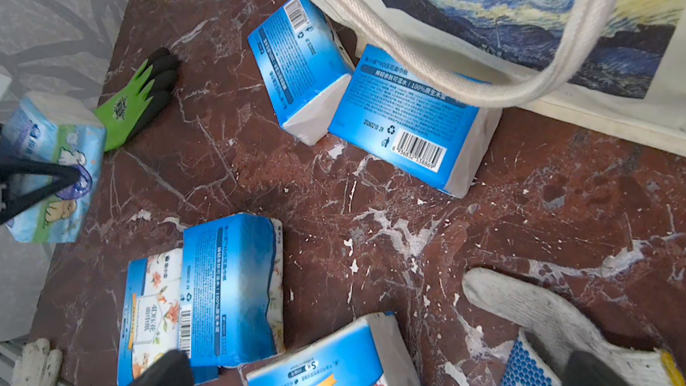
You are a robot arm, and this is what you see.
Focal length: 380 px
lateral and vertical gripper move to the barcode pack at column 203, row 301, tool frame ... 173 mm to the left, 203 mm down
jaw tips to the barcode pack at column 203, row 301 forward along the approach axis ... 208 mm
